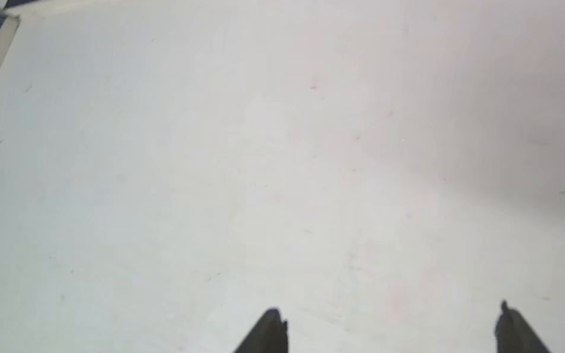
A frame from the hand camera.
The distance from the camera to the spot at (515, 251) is 7.3 inches.
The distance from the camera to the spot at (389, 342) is 8.2 inches.
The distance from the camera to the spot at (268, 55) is 10.0 inches.
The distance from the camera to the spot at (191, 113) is 10.6 inches.
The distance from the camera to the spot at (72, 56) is 12.3 inches.
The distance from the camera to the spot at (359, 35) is 9.1 inches.
